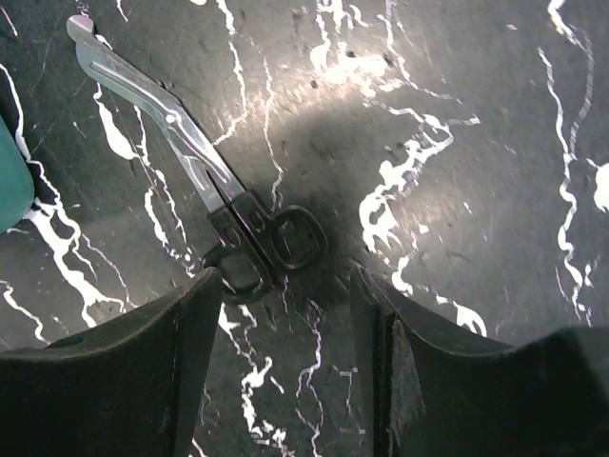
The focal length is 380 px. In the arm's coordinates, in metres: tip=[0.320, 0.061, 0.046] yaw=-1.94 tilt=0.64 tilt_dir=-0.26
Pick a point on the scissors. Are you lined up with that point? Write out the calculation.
Scissors: pixel (248, 228)
Where the gripper would land, going straight down: (291, 250)
Error right in the image ≈ -0.020 m
Error up in the image ≈ 0.010 m
Image right, in the arm's axes = (cos(yaw), sin(yaw)) = (cos(-1.94), sin(-1.94)) = (-0.361, -0.933)
Image up, in the arm's axes = (-sin(yaw), cos(yaw)) = (0.933, -0.361)
Move = error right · image right + error up · image up = -0.020 · (-0.361, -0.933) + 0.010 · (0.933, -0.361) = (0.017, 0.015) m
Target = tip + move = (0.320, 0.061) + (0.017, 0.015) = (0.337, 0.076) m
Length of the move = √(0.017² + 0.015²) = 0.023 m
Lined up (within 0.02 m)? 0.023 ≥ 0.02, so no
